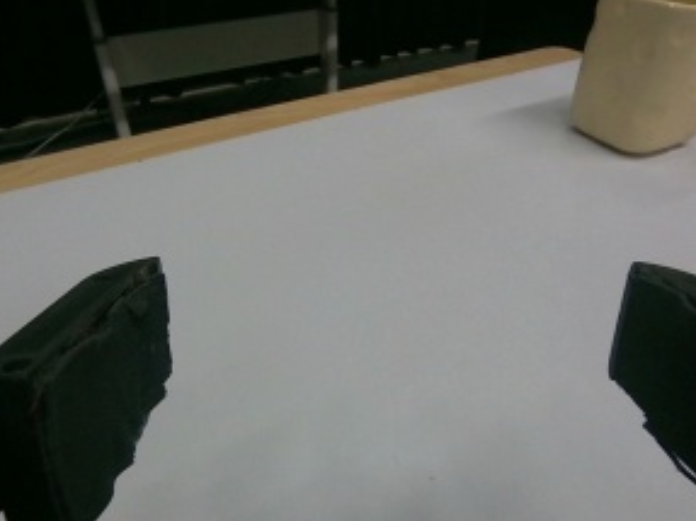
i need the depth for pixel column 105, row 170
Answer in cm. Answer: 39.2
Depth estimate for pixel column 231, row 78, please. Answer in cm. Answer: 220.9
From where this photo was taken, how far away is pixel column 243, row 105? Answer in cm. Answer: 209.4
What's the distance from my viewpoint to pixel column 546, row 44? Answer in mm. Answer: 1420
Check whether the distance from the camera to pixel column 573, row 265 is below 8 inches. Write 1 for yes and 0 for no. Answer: 0
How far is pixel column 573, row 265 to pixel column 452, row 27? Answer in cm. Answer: 266.1
